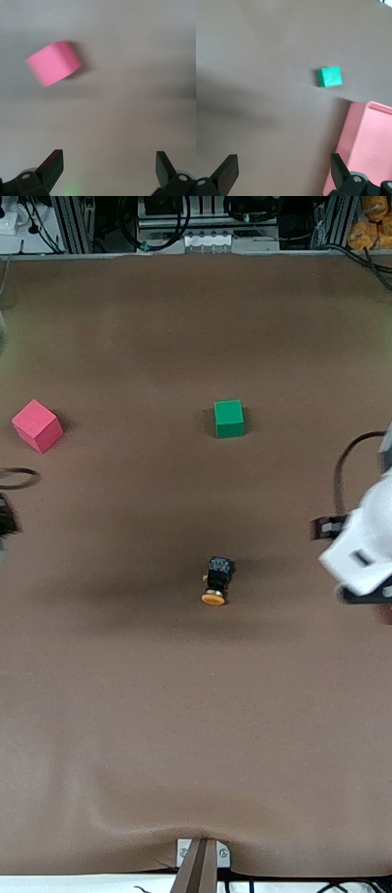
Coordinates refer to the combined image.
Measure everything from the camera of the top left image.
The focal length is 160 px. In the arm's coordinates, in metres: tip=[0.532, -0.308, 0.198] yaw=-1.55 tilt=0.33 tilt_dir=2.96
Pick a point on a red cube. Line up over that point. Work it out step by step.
Red cube: at (53, 63)
Where the gripper would land: (120, 90)
Offset right in the picture ≈ -0.111 m
Offset up in the picture ≈ 0.074 m
Picture right, in the arm's axes = (cos(yaw), sin(yaw)) = (cos(-1.55), sin(-1.55)) = (0.021, -1.000)
Picture up, in the arm's axes = (-sin(yaw), cos(yaw)) = (1.000, 0.021)
Move = offset right · picture right + offset up · picture up = -0.111 · (0.021, -1.000) + 0.074 · (1.000, 0.021) = (0.072, 0.113) m
Target = tip + move = (0.532, -0.308) + (0.072, 0.113) = (0.604, -0.195) m
Length of the move = √(0.072² + 0.113²) = 0.134 m
Lined up to begin with (within 0.02 m)? 0.134 ≥ 0.02, so no
